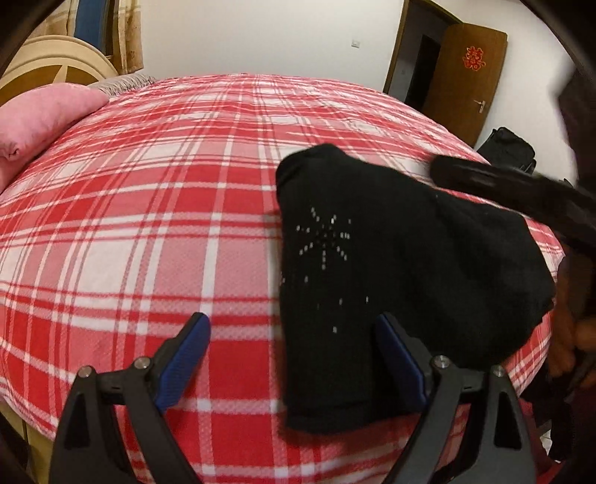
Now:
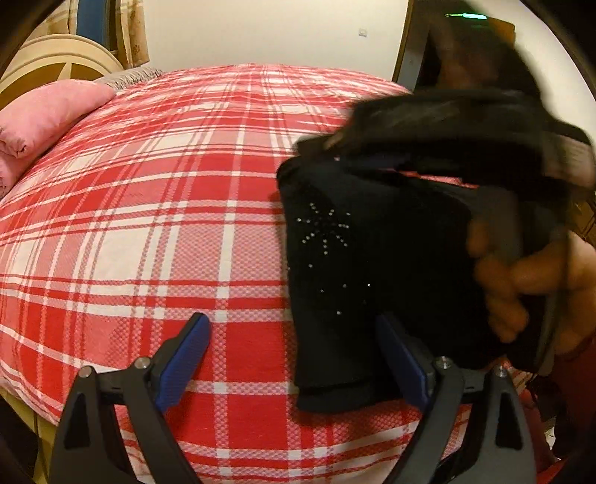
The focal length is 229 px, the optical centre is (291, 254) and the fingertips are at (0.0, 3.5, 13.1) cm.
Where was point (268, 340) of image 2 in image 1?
[253, 359]
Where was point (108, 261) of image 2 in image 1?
[93, 273]
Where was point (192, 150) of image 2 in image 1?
[179, 160]
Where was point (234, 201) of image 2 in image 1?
[218, 214]
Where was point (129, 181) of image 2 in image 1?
[116, 190]
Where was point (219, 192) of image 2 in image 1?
[204, 204]
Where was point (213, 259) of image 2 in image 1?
[197, 274]
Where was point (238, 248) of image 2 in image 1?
[222, 264]
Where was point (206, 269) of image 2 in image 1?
[189, 284]
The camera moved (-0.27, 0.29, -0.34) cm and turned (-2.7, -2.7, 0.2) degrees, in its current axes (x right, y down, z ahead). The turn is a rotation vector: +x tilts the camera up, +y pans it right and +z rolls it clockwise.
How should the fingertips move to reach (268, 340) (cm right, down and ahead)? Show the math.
In image 1: (253, 359)
Lens distortion: small
With the camera's turn undone = (253, 359) rotated by (2.7, 2.7, -0.2) degrees = (265, 346)
Disparity in y = 346 - 340 = 6 px, too small to triangulate
Depth ≈ 11.9 cm
Right of the camera ≈ -1.2 cm
Down from the camera ≈ 4.8 cm
Offset = (right, down, depth) - fingertips = (-1.2, 4.8, 11.9) - (0.0, 3.5, 13.1) = (-1.2, 1.3, -1.2) cm
Between the fingers? yes
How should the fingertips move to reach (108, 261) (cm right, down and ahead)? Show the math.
In image 1: (93, 273)
Lens distortion: too large to triangulate
Depth ≈ 12.8 cm
Right of the camera ≈ -13.4 cm
Down from the camera ≈ 0.5 cm
Offset = (right, down, depth) - fingertips = (-13.4, 0.5, 12.8) - (0.0, 3.5, 13.1) = (-13.4, -3.0, -0.3) cm
Between the fingers? no
